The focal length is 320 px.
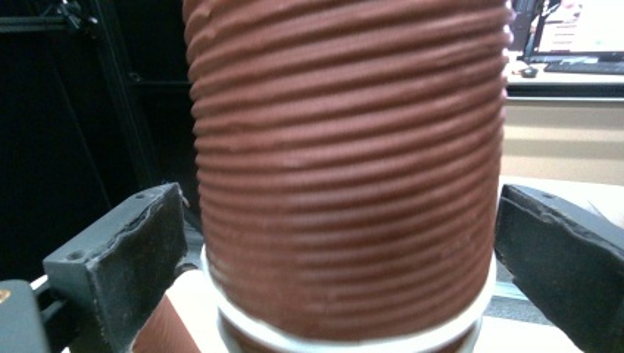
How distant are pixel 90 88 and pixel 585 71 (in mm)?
1971

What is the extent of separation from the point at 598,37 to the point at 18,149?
227.4cm

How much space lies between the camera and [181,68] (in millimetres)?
1188

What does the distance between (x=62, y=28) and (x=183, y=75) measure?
37.7 centimetres

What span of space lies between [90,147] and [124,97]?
222 millimetres

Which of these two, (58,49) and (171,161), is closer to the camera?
(58,49)

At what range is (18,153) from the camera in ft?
3.206

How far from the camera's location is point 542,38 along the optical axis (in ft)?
4.864

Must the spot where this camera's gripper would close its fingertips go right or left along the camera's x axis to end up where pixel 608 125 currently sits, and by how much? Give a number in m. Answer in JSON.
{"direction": "right", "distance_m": 1.149}

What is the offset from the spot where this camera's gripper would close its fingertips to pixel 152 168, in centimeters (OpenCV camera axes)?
(-67.6, -3.9, 122.6)

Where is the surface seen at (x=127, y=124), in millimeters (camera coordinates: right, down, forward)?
(-716, -202, 1239)

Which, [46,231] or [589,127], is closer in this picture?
[46,231]

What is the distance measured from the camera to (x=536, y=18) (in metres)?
1.459

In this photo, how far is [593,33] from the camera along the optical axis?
1.408 meters

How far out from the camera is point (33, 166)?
1016 millimetres

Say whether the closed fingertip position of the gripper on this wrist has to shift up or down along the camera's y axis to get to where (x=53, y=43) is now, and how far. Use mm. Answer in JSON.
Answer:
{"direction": "up", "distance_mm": 433}

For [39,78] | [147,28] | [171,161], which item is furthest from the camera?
[171,161]

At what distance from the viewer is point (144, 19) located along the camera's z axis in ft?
3.669

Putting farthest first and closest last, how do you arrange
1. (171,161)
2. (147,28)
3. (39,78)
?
(171,161) > (147,28) > (39,78)

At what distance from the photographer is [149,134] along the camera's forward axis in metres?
1.306

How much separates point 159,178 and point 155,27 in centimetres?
60.6

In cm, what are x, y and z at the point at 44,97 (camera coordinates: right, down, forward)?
(-86.0, -25.3, 102.5)

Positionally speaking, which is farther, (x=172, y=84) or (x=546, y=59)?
(x=546, y=59)

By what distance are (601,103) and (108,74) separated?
6.075 ft

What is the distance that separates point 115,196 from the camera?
1289 millimetres

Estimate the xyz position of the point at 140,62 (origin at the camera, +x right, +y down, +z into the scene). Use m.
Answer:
(-0.643, -0.428, 1.198)

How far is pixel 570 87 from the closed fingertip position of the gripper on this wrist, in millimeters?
1093
